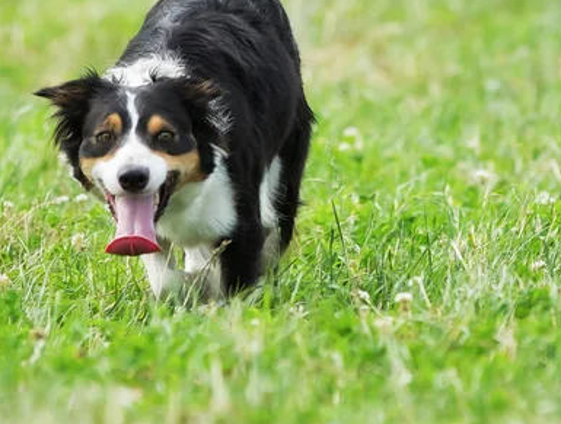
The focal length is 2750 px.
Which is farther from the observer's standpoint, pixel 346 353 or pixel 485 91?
pixel 485 91

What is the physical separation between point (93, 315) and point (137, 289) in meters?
0.42

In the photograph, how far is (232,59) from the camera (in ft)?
34.3

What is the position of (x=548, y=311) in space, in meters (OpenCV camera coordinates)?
(0.88, 0.33, 9.05)

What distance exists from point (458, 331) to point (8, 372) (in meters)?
1.49

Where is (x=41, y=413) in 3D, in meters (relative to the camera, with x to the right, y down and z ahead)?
(-0.62, 0.53, 7.17)

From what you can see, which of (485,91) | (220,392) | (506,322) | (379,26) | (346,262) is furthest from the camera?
(379,26)

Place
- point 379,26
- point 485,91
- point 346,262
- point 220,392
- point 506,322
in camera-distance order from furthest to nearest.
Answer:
point 379,26 → point 485,91 → point 346,262 → point 506,322 → point 220,392

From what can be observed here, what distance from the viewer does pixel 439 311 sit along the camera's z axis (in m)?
8.94

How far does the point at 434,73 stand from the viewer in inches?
750

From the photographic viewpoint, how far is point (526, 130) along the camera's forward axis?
1582 cm

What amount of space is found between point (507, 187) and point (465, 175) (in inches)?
26.0

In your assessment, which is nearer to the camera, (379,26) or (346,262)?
(346,262)

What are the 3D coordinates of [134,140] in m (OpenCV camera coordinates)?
(-0.49, -0.24, 9.29)

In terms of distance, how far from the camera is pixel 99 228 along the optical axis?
12.1 m

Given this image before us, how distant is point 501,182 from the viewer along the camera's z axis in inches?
536

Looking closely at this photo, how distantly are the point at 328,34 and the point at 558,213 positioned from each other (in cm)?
898

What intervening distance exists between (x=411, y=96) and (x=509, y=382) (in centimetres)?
1021

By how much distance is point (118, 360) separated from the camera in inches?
321

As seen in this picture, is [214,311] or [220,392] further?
[214,311]

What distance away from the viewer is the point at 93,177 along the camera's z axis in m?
9.55

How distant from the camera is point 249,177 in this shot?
10217mm

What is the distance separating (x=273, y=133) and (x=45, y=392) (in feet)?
11.6
